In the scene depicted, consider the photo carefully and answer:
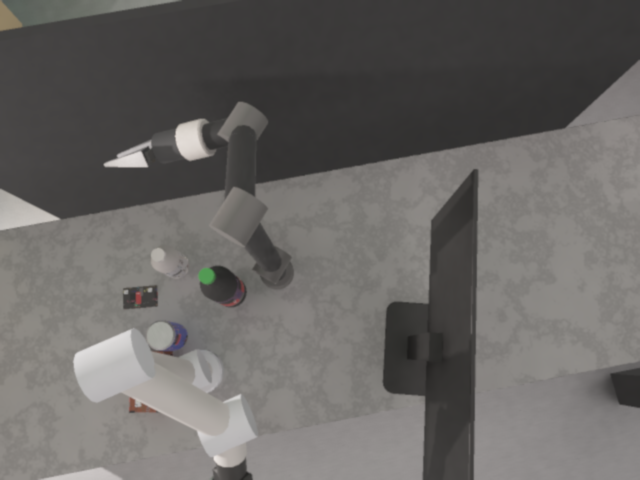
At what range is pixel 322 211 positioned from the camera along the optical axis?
54.43 inches

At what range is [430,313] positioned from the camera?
1183mm

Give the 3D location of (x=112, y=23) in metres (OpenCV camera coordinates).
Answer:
(-0.368, -0.384, 0.956)

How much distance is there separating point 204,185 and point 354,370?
35.30 inches

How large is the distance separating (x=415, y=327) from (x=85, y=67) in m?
0.923

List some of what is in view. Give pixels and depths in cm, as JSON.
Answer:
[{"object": "bottle", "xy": [222, 286], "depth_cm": 112.0}]

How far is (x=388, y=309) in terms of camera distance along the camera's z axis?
52.02 inches

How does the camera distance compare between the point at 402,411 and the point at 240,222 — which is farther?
the point at 402,411

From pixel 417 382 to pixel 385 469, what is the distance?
2.464ft

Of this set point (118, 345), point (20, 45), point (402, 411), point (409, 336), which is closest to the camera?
point (118, 345)

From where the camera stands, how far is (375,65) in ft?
4.188

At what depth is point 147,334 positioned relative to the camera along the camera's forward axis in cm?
120.0

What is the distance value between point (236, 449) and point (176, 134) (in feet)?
1.861

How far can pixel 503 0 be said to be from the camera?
1114mm

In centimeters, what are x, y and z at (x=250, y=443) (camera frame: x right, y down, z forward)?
(-24.5, 71.6, 189.8)

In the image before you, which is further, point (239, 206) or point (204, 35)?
point (204, 35)

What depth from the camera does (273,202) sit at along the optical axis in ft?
4.553

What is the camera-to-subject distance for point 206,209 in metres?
1.385
